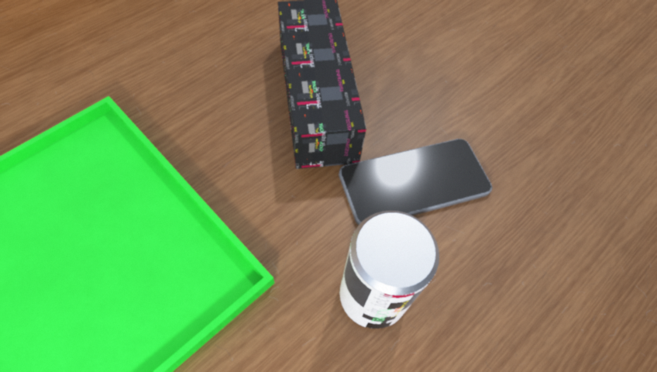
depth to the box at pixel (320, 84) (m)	0.466
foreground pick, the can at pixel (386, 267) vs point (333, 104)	can at pixel (386, 267)
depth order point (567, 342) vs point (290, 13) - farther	point (290, 13)
